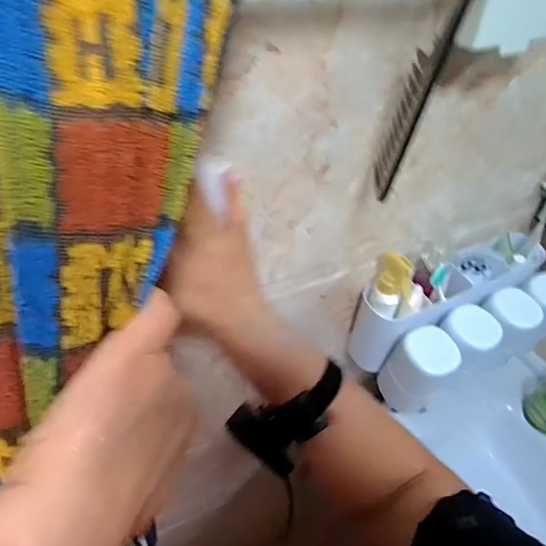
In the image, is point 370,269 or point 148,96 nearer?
point 148,96

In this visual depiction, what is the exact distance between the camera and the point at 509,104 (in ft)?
1.484

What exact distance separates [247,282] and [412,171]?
22.0 centimetres

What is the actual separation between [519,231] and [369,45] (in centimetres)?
43.5

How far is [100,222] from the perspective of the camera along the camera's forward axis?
0.183m

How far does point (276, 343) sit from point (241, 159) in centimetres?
16.0

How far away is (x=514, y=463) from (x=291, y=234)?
24.44 inches

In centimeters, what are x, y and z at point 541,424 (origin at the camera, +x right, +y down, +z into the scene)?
(44.9, 25.3, 71.1)

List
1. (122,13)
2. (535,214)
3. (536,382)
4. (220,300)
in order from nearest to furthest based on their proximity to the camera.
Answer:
(122,13)
(220,300)
(535,214)
(536,382)

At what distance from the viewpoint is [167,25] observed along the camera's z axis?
0.176 metres

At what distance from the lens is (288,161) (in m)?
0.375

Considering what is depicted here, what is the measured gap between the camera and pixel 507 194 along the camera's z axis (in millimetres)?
563

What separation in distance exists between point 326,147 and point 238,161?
0.086 metres

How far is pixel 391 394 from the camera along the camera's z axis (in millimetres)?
543

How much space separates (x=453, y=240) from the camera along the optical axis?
1.888 ft

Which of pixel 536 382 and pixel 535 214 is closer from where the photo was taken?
pixel 535 214

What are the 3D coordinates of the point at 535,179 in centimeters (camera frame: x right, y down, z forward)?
(35.3, -12.6, 57.1)

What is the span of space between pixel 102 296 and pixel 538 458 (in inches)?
31.27

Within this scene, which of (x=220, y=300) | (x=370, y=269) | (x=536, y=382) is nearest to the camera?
(x=220, y=300)

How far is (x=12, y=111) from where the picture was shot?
16.3cm

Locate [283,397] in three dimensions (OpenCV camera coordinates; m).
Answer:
(0.010, 0.110, 0.386)

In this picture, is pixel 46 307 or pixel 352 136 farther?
pixel 352 136

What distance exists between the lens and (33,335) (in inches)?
7.25
